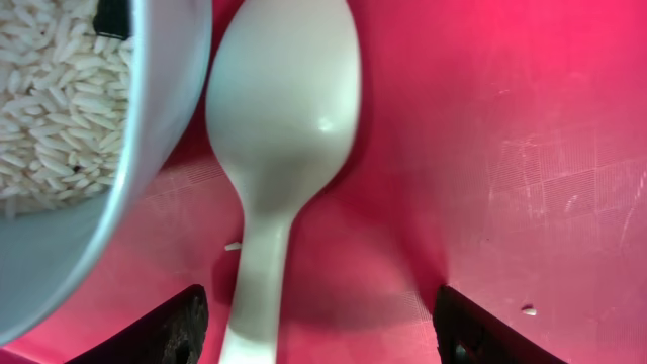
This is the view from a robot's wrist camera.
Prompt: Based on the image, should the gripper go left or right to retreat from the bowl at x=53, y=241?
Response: Right.

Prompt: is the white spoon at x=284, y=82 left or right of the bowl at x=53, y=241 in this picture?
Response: Right.

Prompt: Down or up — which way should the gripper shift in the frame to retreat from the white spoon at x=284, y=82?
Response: Down.

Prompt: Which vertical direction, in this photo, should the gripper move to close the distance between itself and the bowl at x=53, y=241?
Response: Up.

